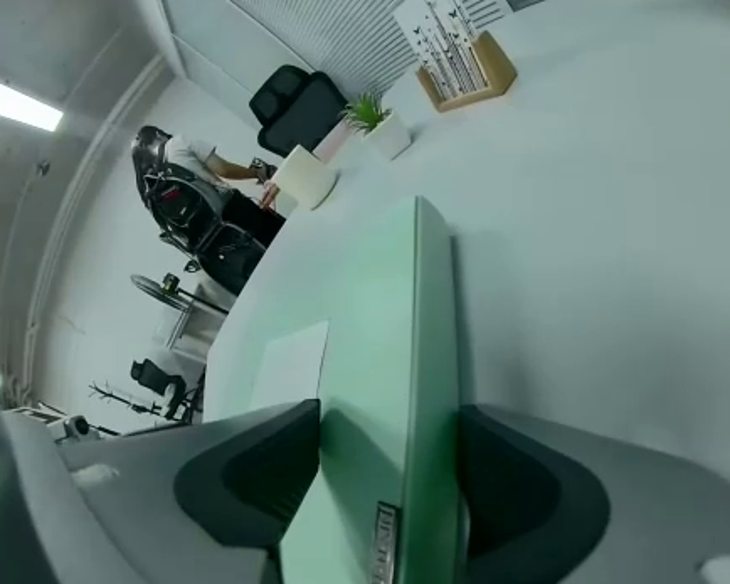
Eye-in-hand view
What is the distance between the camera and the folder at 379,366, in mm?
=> Roughly 96 mm.
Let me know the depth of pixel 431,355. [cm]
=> Around 9.2 cm.
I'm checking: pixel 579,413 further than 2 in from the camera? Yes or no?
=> yes
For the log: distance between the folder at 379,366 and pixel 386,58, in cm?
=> Roughly 122.9 cm in a straight line.
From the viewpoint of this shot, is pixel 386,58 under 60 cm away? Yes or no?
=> no
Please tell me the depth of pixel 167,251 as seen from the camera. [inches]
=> 115.4 in, roughly.
